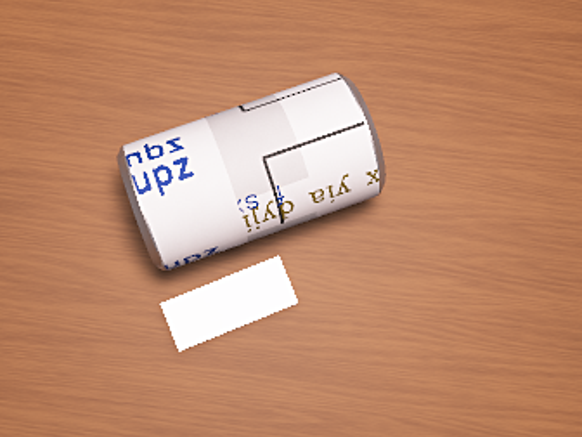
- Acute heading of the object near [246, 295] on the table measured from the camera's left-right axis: 22°
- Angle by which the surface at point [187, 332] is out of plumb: 90°
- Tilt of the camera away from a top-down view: 9°
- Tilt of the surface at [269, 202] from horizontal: 41°
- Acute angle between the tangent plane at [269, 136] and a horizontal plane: 13°
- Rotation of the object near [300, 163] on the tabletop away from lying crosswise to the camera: 20°
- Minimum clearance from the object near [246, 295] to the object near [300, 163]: 1.8 cm
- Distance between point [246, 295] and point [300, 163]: 8.7 cm
